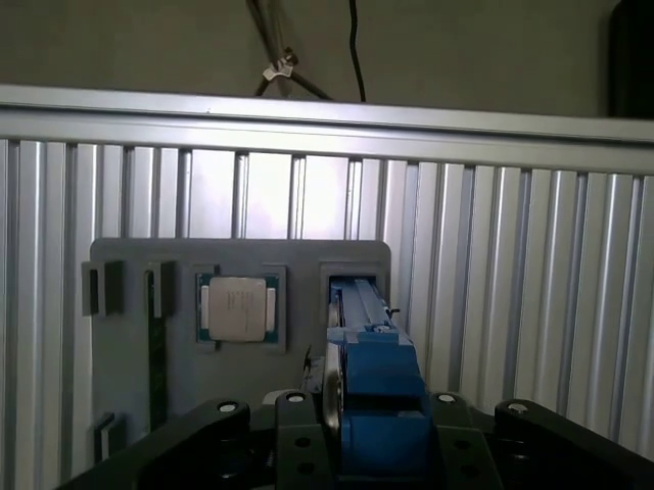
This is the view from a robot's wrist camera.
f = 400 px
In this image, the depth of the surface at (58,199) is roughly 11.0 inches.
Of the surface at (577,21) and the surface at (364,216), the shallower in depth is the surface at (364,216).
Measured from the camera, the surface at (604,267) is 11.1 inches away.
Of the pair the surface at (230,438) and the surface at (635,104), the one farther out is the surface at (635,104).
